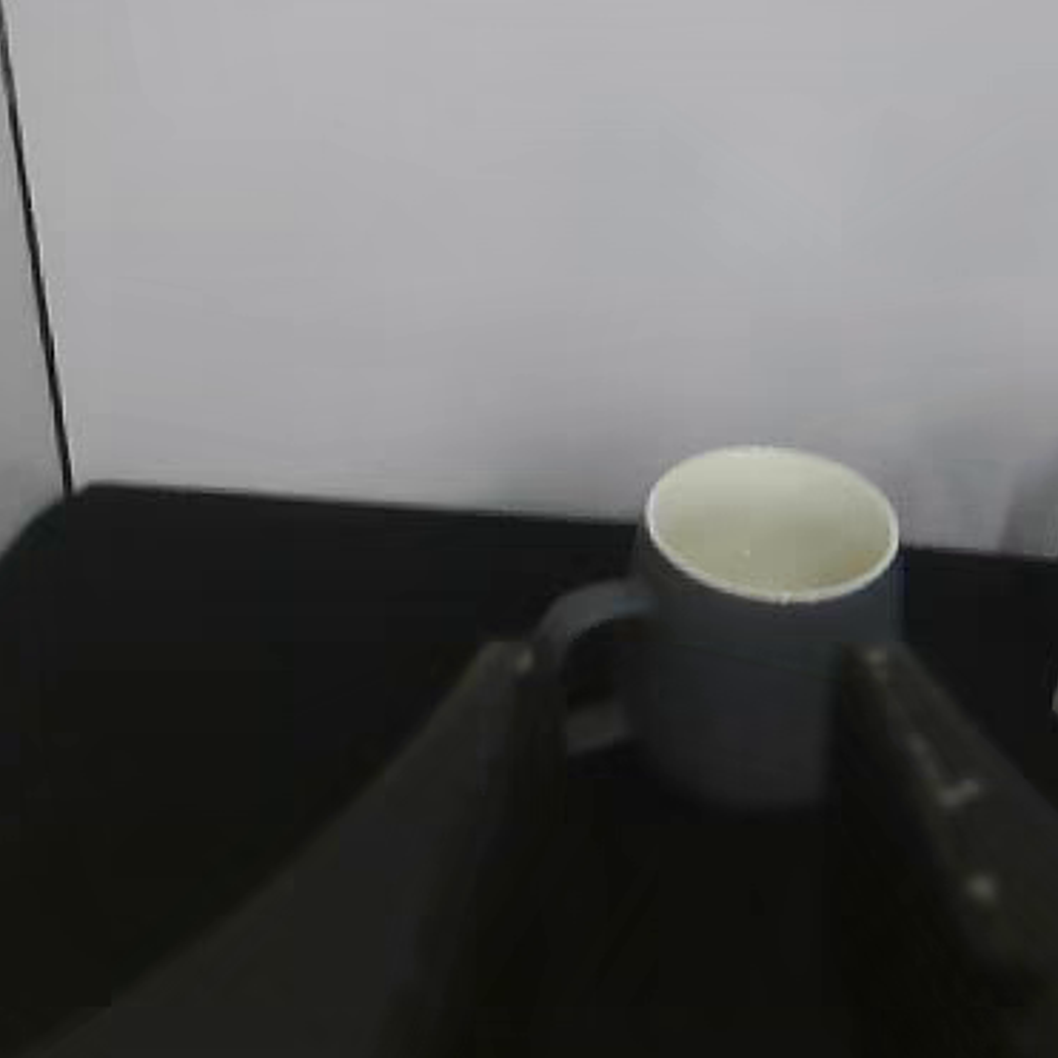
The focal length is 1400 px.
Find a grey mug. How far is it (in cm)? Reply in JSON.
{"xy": [754, 648], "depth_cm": 39.6}
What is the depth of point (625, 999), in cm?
36.3
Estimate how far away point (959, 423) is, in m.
0.540
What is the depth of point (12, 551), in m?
0.512
